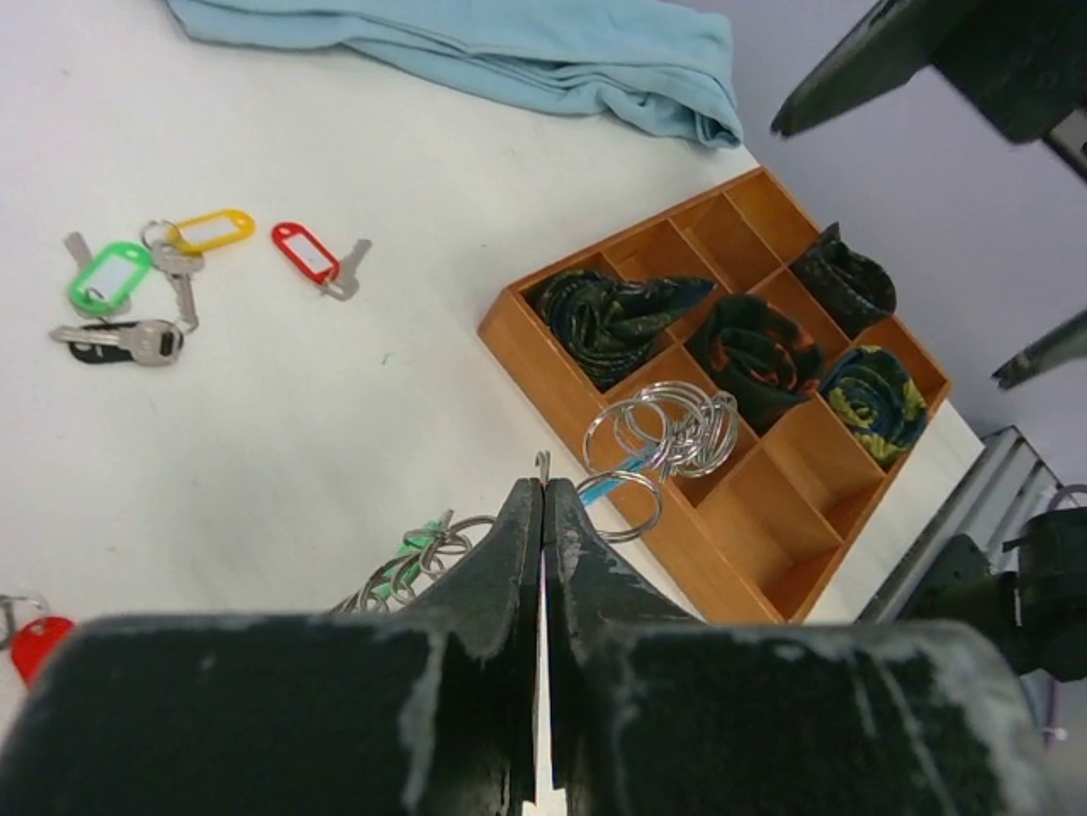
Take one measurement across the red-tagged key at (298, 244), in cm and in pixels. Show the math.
Real span ≈ 5.0 cm
Opposite edges: (278, 224), (334, 280)
Apparent span = √((334 - 278)² + (280 - 224)²) = 79 px
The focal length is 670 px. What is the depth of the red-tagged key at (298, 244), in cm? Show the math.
Distance = focal length × real span / apparent span = 670 × 5.0 / 79 = 42.4 cm
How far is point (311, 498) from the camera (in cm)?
33.3
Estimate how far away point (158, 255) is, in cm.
35.3
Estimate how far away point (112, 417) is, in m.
0.308
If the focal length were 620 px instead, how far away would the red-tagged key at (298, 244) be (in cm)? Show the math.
Distance = focal length × real span / apparent span = 620 × 5.0 / 79 = 39.2 cm
